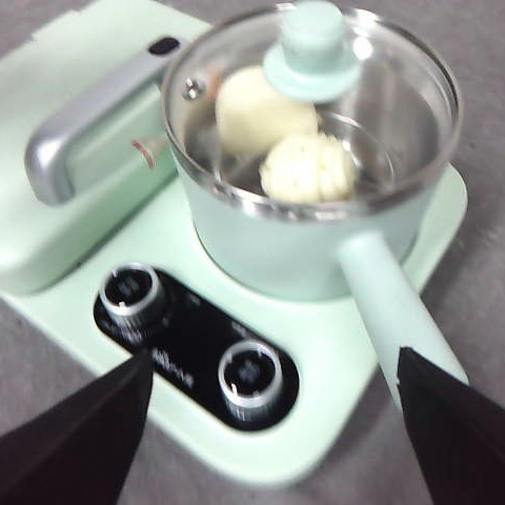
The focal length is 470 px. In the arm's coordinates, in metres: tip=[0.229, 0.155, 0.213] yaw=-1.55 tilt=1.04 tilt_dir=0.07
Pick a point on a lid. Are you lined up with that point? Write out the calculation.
Lid: at (314, 53)
Spot straight below the gripper: (293, 489)
Offset right in the picture ≈ 0.016 m
Offset up in the picture ≈ 0.156 m
Picture right, in the arm's axes = (cos(yaw), sin(yaw)) = (cos(-1.55), sin(-1.55)) = (0.021, -1.000)
Picture up, in the arm's axes = (-sin(yaw), cos(yaw)) = (1.000, 0.021)
Move = offset right · picture right + offset up · picture up = 0.016 · (0.021, -1.000) + 0.156 · (1.000, 0.021) = (0.156, -0.013) m
Target = tip + move = (0.229, 0.155) + (0.156, -0.013) = (0.385, 0.142) m
Distance to move = √(0.156² + (-0.013)²) = 0.157 m
Lined up (within 0.02 m)? 0.157 ≥ 0.02, so no
